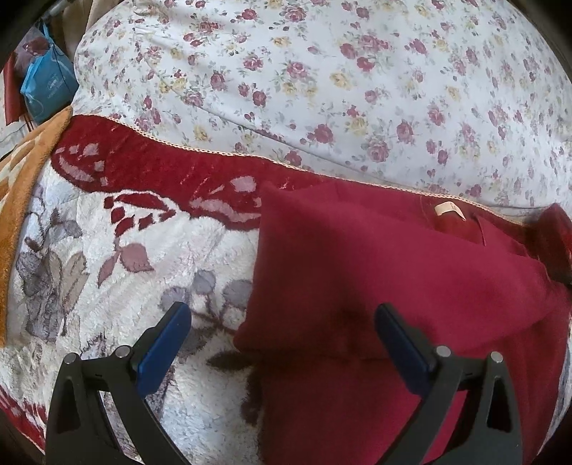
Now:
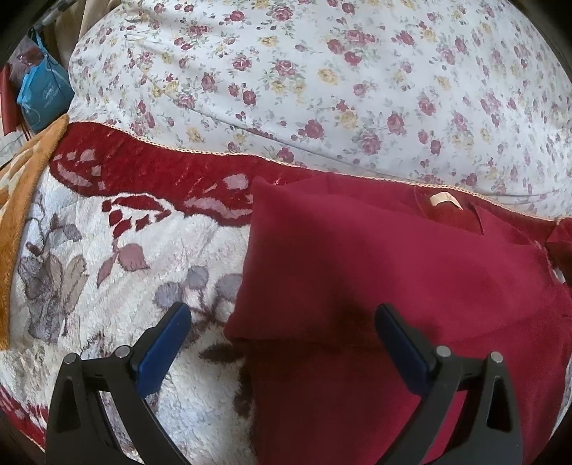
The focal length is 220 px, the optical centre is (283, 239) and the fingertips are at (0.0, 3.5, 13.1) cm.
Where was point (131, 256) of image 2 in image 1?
[134, 256]
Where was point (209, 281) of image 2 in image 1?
[216, 286]
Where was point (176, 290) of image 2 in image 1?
[183, 296]
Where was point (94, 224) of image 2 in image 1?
[95, 220]
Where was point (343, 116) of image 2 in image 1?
[353, 122]
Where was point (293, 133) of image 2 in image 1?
[302, 137]
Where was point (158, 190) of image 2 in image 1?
[163, 189]
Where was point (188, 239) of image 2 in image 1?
[195, 242]
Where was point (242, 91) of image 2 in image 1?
[252, 91]
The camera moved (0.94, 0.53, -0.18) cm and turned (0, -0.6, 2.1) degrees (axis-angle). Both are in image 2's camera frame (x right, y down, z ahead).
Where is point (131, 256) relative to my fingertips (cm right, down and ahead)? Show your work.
Match in image 1: (134, 256)
Lens distortion: too large to triangulate
Depth ≈ 18.5 cm
Right of the camera ≈ -15.4 cm
Down from the camera ≈ 1.7 cm
From the fingertips = (right, down, depth) - fingertips = (-15.4, 1.7, 18.5) - (0.0, 3.5, 13.1) = (-15.4, -1.8, 5.4) cm
Between the fingers? no
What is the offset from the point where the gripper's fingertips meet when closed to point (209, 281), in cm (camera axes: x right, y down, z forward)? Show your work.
Match in image 1: (216, 286)
Lens distortion: too large to triangulate
Depth ≈ 15.8 cm
Right of the camera ≈ -5.6 cm
Down from the camera ≈ 3.1 cm
From the fingertips = (right, down, depth) - fingertips = (-5.6, 3.1, 15.8) - (0.0, 3.5, 13.1) = (-5.6, -0.4, 2.7) cm
Between the fingers? no
